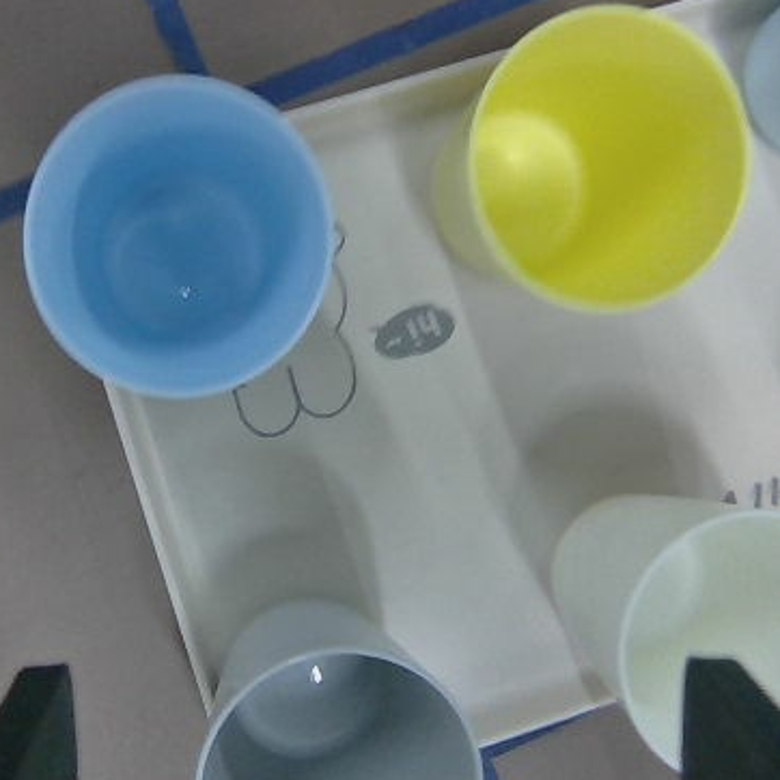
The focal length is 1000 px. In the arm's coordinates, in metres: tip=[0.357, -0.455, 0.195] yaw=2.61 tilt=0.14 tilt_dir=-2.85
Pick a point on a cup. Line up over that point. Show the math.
Cup: pixel (182, 244)
Spot straight below the gripper: (286, 490)
Gap right in the image ~ -0.033 m
Gap up in the image ~ 0.082 m
Image right, in the arm's axes = (cos(yaw), sin(yaw)) = (cos(2.61), sin(2.61)) = (-0.862, 0.507)
Image up, in the arm's axes = (-sin(yaw), cos(yaw)) = (-0.507, -0.862)
Move = gap right * image right + gap up * image up = -0.033 * (-0.862, 0.507) + 0.082 * (-0.507, -0.862) = (-0.013, -0.087) m
New position = tip + move = (0.357, -0.455) + (-0.013, -0.087) = (0.344, -0.542) m
Distance to move = sqrt((-0.013)**2 + (-0.087)**2) = 0.088 m
Lined up to begin with (within 0.02 m)? 0.088 >= 0.02, so no
